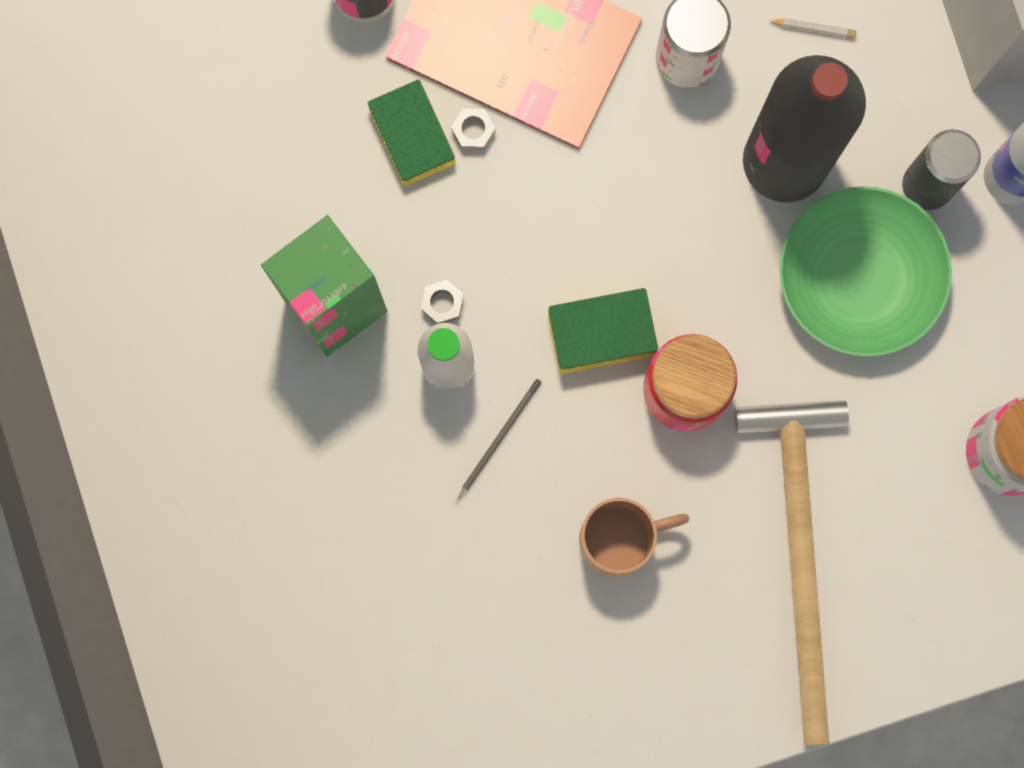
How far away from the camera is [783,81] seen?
1943 mm

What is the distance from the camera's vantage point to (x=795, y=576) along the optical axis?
2.113m

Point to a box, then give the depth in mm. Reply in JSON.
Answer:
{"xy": [326, 285], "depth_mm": 1957}

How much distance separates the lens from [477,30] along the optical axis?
219.2 cm

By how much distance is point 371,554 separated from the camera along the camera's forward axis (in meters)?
2.138

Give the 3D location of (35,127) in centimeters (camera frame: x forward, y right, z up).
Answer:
(219.2, -48.5, 26.1)

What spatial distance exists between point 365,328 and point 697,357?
0.344 metres

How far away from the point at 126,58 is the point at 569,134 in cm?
46.0

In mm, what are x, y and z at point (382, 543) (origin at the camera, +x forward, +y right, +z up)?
(2139, -129, -158)

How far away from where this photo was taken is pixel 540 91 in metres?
2.184

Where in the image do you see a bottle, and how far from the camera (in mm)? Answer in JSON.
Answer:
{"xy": [446, 356], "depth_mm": 2014}

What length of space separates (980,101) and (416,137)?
22.66 inches

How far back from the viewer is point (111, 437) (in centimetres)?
215.3

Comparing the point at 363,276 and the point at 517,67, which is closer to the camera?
the point at 363,276

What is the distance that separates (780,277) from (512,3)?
1.289ft

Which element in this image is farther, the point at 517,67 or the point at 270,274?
the point at 517,67

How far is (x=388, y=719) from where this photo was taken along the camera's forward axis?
2118 millimetres

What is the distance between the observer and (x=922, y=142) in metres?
2.189
